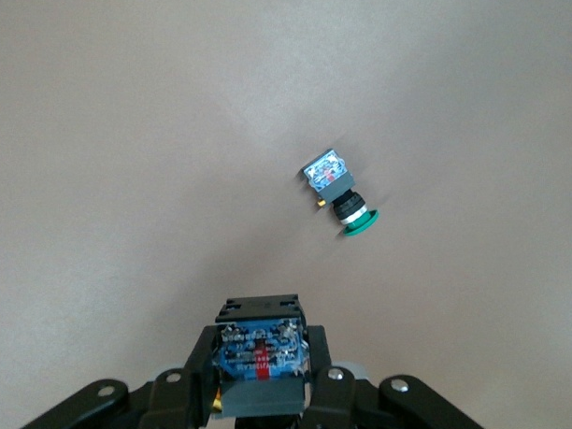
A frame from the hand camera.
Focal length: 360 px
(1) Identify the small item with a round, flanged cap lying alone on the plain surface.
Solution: A push-button switch
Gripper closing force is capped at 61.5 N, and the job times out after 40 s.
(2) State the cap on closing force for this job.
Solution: 61.5 N
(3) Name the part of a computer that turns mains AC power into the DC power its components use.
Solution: The power supply unit
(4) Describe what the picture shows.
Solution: A black gripper at the bottom edge holds a clear-sided part with blue innards, while a similar part with a green end lies on a plain greyish surface.
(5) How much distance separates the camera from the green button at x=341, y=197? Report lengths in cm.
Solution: It's roughly 33.0 centimetres from the lens.
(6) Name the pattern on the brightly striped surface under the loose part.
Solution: The surface isn't striped; it is a plain greyish beige.
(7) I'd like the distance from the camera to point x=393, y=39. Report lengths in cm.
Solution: 32.6 centimetres, roughly.
